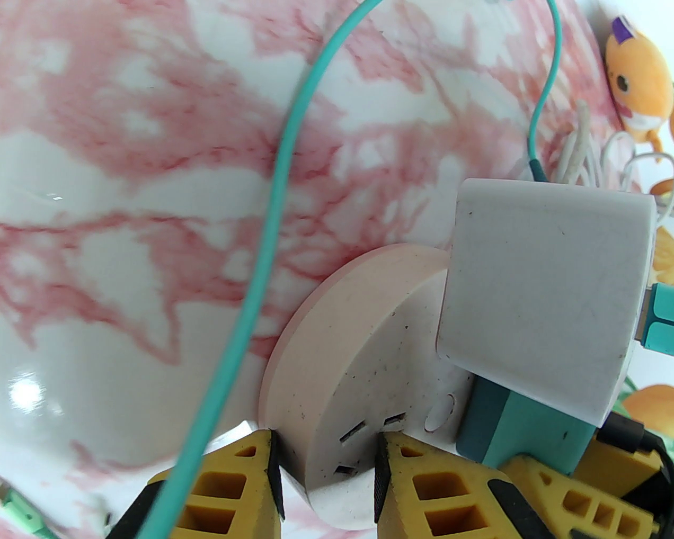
How far away does the round socket near (357, 337) sit from the point where this was shot? Report lengths in millimetres.
Answer: The camera is 80mm from the round socket near (357, 337).
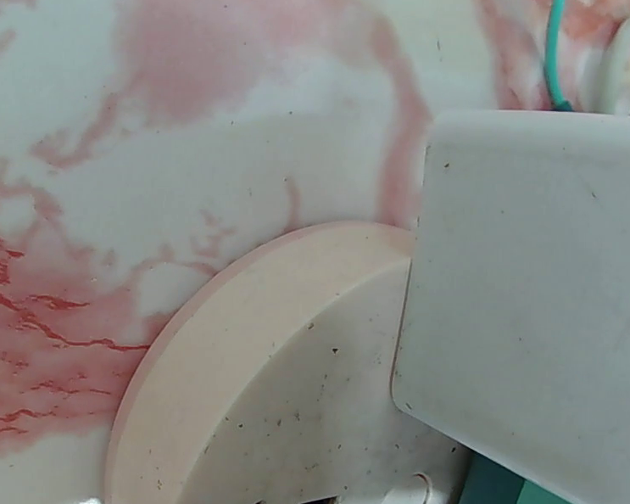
How far away does the spot at pixel (25, 84) sit from the point where this was shot? Report lengths in millimetres.
Answer: The camera is 76mm from the spot at pixel (25, 84).
